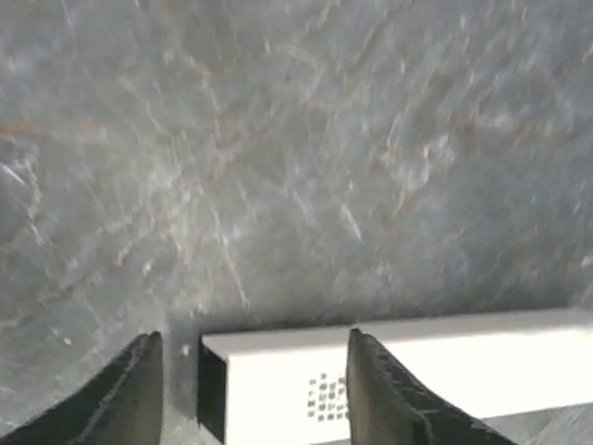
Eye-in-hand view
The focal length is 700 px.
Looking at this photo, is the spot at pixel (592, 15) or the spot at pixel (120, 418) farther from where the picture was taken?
The spot at pixel (592, 15).
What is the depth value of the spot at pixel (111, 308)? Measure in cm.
19.0 cm.
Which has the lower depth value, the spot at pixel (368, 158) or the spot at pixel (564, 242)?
The spot at pixel (368, 158).
